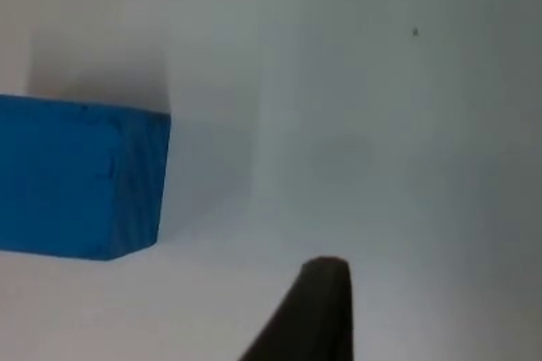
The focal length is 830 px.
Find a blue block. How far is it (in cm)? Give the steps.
Position in the image: (62, 175)
Opposite edges: (54, 254), (71, 103)
Size in pixels = √((71 − 54)² + (254 − 103)²) = 152 px
True size ≈ 4.7 cm
Distance from the camera = focal length × true size ÷ size in pixels = 830 × 4.7 ÷ 152 = 25.7 cm
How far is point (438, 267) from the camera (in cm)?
30.4
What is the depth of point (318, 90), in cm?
31.2
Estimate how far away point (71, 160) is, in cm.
26.4
